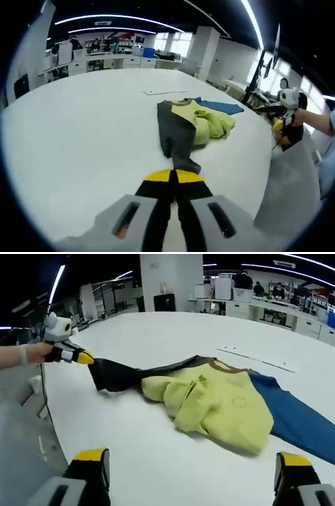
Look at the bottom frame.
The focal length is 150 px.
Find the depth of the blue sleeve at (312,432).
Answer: 6.9 inches
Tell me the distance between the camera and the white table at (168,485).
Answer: 7.1 inches
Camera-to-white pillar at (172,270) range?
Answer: 87.8 inches
